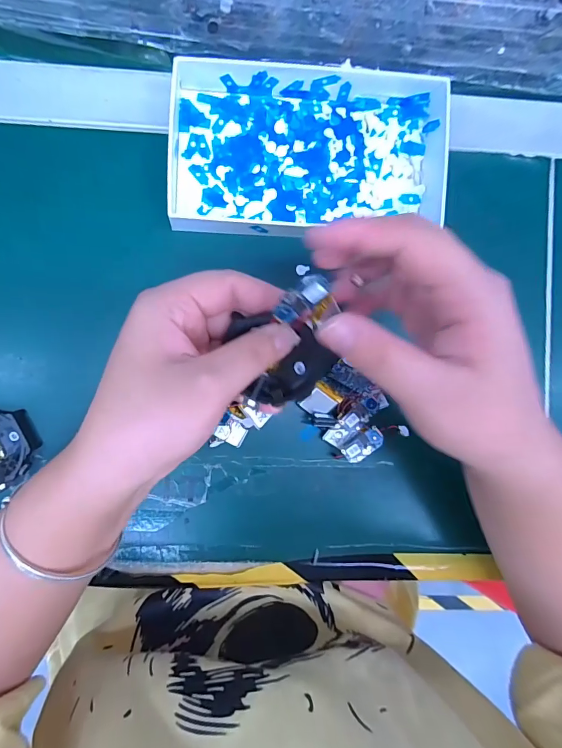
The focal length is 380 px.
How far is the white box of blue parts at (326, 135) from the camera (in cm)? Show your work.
Edge pixels: (168, 142), (447, 157)
Real size ~ 18.3 cm
Size in pixels = sqrt((447 - 168)**2 + (157 - 142)**2) = 279 px
Distance = focal length * real size / size in pixels = 380 * 18.3 / 279 = 24.9 cm
